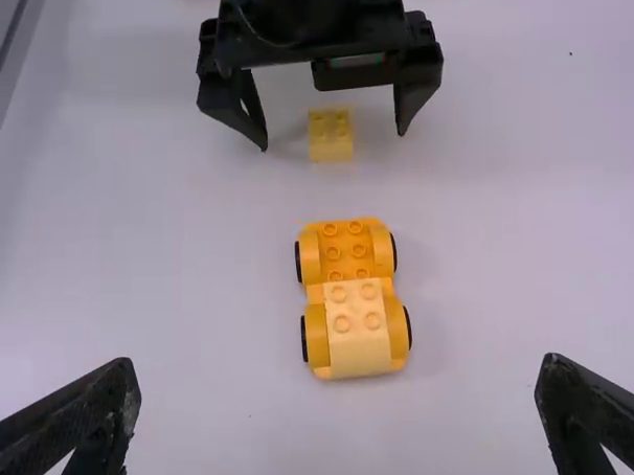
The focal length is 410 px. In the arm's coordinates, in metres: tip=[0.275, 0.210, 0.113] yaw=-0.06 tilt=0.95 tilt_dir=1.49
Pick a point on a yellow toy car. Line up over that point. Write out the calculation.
Yellow toy car: at (357, 329)
Going straight down, the gripper lands at: (334, 421)
Gap right in the picture: about 0.012 m
Gap up in the picture: about 0.041 m
Picture right, in the arm's axes = (cos(yaw), sin(yaw)) = (cos(-0.06), sin(-0.06)) = (0.998, -0.060)
Picture up, in the arm's axes = (-sin(yaw), cos(yaw)) = (0.060, 0.998)
Move = gap right * picture right + gap up * picture up = 0.012 * (0.998, -0.060) + 0.041 * (0.060, 0.998) = (0.014, 0.040) m
Goal = tip + move = (0.275, 0.210) + (0.014, 0.040) = (0.289, 0.250) m
Length of the move = sqrt(0.014^2 + 0.040^2) = 0.042 m
Lined up before moving (within 0.02 m)? 0.042 >= 0.02, so no
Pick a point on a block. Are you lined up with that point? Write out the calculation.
Block: at (331, 134)
Going straight down, the gripper lands at: (334, 421)
Gap right in the picture: about -0.001 m
Gap up in the picture: about 0.185 m
Picture right, in the arm's axes = (cos(yaw), sin(yaw)) = (cos(-0.06), sin(-0.06)) = (0.998, -0.060)
Picture up, in the arm's axes = (-sin(yaw), cos(yaw)) = (0.060, 0.998)
Move = gap right * picture right + gap up * picture up = -0.001 * (0.998, -0.060) + 0.185 * (0.060, 0.998) = (0.010, 0.185) m
Goal = tip + move = (0.275, 0.210) + (0.010, 0.185) = (0.285, 0.395) m
Length of the move = sqrt(0.010^2 + 0.185^2) = 0.185 m
Lined up (within 0.02 m)? 0.185 >= 0.02, so no
